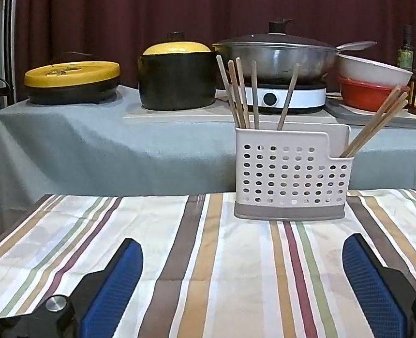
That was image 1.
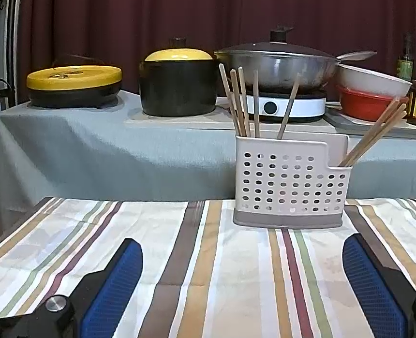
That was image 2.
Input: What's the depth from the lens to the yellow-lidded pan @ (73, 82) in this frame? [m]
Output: 0.689 m.
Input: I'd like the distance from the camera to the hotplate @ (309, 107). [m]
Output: 0.655 m.
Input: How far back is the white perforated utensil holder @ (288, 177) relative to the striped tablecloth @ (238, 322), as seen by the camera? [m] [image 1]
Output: 0.163 m.
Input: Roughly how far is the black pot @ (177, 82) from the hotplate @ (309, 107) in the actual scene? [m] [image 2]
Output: 0.324 m.
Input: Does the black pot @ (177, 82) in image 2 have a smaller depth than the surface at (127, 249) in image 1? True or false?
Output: False.
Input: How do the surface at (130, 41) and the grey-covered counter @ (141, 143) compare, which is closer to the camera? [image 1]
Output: The grey-covered counter @ (141, 143).
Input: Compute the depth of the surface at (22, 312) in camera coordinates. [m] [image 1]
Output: 0.266 m.
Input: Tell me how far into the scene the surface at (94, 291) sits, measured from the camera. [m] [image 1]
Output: 0.085 m.
